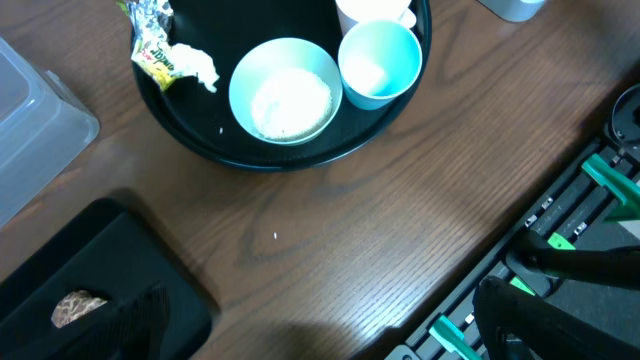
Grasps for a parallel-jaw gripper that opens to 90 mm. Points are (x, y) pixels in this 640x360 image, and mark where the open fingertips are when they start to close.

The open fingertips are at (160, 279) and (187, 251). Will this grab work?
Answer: Yes

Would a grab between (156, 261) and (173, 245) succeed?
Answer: Yes

